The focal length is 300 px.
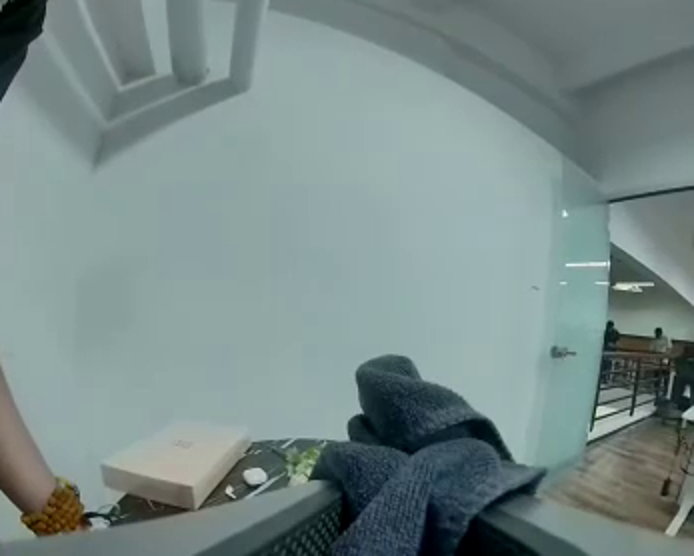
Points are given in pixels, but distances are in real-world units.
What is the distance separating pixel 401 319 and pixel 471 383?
56.8 centimetres

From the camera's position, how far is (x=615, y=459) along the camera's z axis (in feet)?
5.672

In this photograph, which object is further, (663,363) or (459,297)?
(663,363)

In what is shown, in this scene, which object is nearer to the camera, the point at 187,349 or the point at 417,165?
the point at 187,349

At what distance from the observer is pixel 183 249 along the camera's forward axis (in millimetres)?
1102

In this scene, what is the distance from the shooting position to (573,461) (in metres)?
1.669

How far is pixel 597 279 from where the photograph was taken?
1.881 m

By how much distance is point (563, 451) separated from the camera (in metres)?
1.627

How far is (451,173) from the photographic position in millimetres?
1525

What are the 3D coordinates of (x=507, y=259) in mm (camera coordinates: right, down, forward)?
(920, -137, 1614)

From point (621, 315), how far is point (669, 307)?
0.731 metres

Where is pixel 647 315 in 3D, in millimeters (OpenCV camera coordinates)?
(4278, 336, 3059)

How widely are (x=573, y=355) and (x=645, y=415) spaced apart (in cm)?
306.5

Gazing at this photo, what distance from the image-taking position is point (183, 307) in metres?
1.080

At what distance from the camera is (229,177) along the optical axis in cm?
117.9

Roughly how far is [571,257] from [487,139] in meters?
1.020

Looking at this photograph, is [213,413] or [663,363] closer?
[213,413]

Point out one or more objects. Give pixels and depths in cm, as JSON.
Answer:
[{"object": "cloth", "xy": [409, 515], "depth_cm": 6.7}]
